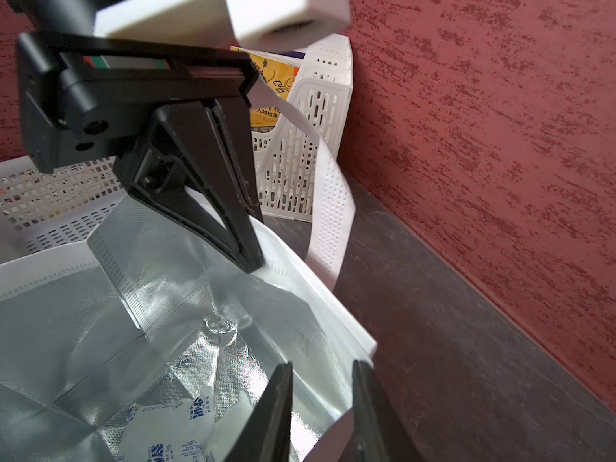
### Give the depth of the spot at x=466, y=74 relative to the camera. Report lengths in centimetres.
44.5cm

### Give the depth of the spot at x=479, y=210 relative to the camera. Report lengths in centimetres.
50.0cm

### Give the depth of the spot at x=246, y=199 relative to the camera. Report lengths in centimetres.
13.4cm

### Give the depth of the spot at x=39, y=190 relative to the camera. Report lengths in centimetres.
45.5cm

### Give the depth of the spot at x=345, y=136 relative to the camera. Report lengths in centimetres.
73.6cm

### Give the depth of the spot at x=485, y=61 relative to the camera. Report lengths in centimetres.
41.5cm

